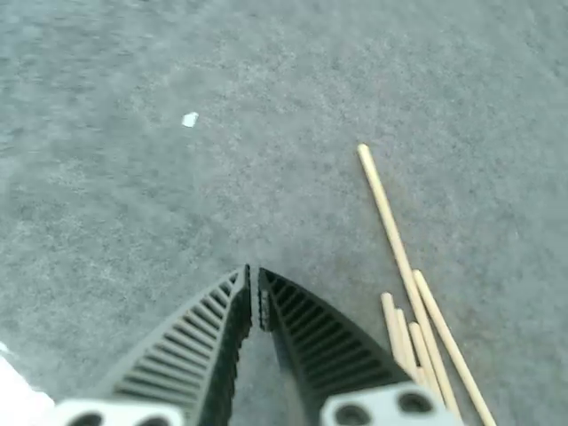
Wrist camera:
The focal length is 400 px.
Q: Give an estimate of the distance between the spot at pixel x=535, y=67 and the loose chopsticks at pixel x=398, y=256. Use a full sentence.
A: Measured point to point, the spot at pixel x=535, y=67 and the loose chopsticks at pixel x=398, y=256 are 20.1 cm apart.
Q: Camera distance of the spot at pixel x=126, y=227? Use a full sentence.
A: The distance from the camera to the spot at pixel x=126, y=227 is 19.1 cm.
Q: Work out whether the spot at pixel x=268, y=223 or the spot at pixel x=328, y=393 is the more distant one. Use a full sentence.
A: Seen from the camera, of the spot at pixel x=268, y=223 and the spot at pixel x=328, y=393 the further one is the spot at pixel x=268, y=223.
Q: How much distance separates the camera from the spot at pixel x=535, y=67? Use a full sentence.
A: The range from the camera to the spot at pixel x=535, y=67 is 30.5 cm.
